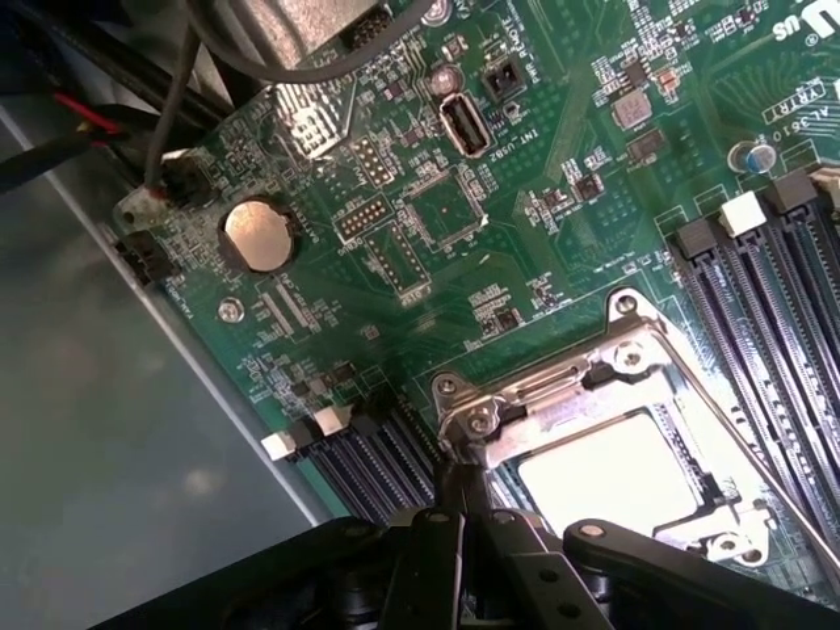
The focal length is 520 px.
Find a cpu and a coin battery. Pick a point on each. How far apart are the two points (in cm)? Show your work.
Cpu: pixel (607, 477), depth: about 15.2 cm
Coin battery: pixel (259, 238), depth: about 14.5 cm
Gap across the image: about 12.2 cm
Depth gap = 15.2 - 14.5 = 0.7 cm
Straight-line distance = sqrt(gap across the image^2 + depth gap^2) = sqrt(12.2^2 + 0.7^2) = 12.2 cm
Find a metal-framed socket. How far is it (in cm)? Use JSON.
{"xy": [629, 355], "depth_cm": 13.9}
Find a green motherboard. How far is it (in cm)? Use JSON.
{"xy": [433, 172], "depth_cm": 13.6}
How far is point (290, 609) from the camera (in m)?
0.088
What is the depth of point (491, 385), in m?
0.154
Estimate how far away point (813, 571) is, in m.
0.161
